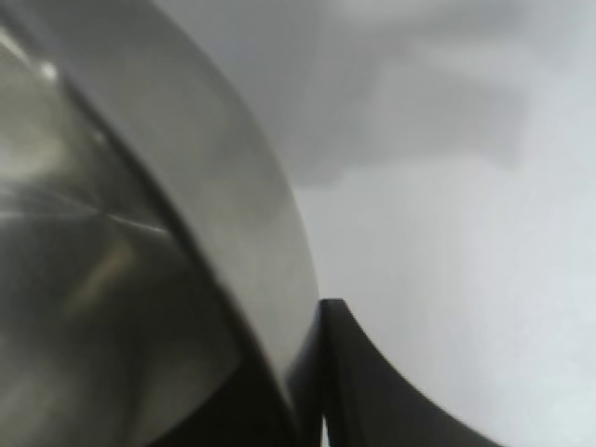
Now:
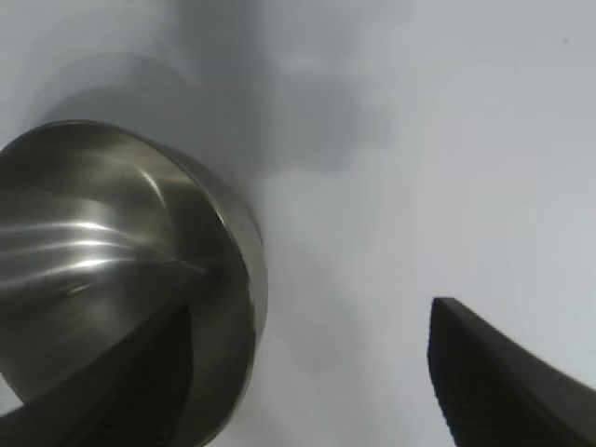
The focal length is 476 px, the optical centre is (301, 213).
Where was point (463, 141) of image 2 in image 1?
out of view
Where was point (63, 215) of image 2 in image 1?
out of view
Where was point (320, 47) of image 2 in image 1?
out of view
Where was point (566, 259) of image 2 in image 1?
out of view
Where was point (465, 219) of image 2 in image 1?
out of view
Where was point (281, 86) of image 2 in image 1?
out of view
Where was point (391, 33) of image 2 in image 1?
out of view
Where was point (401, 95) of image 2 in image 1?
out of view
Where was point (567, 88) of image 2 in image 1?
out of view
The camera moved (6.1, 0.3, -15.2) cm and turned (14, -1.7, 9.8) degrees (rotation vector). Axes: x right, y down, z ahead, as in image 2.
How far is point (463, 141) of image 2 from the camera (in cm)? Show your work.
In image 1: out of view, so can't triangulate
Depth by eye ~ 29.2 cm
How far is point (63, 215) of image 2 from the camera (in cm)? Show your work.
In image 1: out of view, so can't triangulate
Depth by eye ~ 31.4 cm
